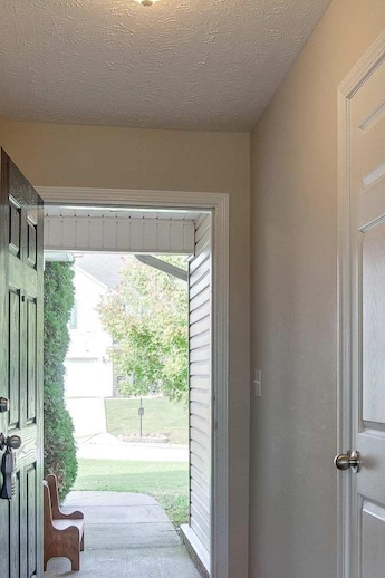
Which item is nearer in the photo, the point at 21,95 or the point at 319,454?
the point at 319,454

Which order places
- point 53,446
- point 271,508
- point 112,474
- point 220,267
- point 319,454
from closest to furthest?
point 319,454 → point 271,508 → point 220,267 → point 53,446 → point 112,474

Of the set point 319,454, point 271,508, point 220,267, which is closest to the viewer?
point 319,454

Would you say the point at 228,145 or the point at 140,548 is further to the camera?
the point at 140,548

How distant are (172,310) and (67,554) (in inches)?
204

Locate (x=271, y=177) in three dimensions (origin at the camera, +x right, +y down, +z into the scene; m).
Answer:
(0.37, -0.50, 3.37)

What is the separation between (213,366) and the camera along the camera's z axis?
371 centimetres

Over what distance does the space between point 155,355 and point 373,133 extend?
7252 millimetres

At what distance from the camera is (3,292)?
2802 mm

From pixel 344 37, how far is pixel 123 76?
1071mm

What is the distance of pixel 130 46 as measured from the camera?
2.89 m

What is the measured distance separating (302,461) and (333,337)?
0.57 m

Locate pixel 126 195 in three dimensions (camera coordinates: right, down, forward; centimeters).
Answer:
(-33, -46, 369)

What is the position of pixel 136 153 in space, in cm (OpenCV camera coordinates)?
(-28, -68, 375)

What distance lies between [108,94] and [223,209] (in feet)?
2.75

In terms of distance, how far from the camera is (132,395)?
9.23m

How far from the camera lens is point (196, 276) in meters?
4.97

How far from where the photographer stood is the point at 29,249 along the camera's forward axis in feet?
11.0

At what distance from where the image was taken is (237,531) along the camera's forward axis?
3.58m

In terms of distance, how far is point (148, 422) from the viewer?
930 centimetres

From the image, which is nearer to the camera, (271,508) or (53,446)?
(271,508)

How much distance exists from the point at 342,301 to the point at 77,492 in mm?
5837

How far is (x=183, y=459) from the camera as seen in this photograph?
882 centimetres
